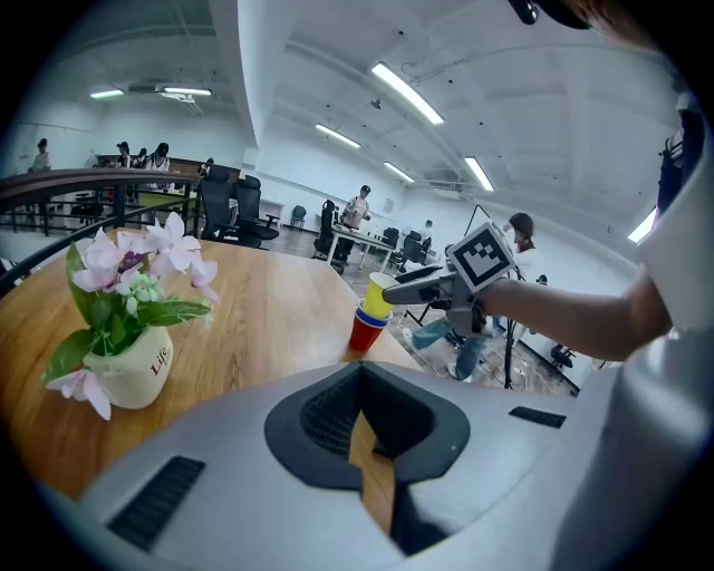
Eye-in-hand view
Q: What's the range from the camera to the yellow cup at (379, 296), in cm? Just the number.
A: 29.0
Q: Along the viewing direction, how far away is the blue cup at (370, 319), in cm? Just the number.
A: 31.0
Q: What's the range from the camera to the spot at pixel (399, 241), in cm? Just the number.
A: 552.3
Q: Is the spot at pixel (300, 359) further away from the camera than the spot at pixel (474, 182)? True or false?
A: False.
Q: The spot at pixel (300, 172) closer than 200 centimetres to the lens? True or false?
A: False.
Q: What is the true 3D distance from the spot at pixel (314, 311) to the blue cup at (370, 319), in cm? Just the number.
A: 17.1
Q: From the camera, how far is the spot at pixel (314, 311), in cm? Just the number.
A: 41.5
